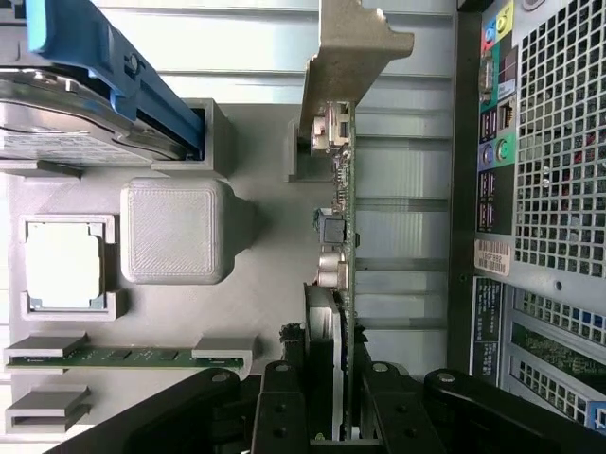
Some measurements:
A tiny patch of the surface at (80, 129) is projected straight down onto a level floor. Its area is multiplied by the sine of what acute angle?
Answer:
7°
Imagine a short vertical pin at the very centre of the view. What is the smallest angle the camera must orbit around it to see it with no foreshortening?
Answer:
87°
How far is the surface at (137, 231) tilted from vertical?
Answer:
84°
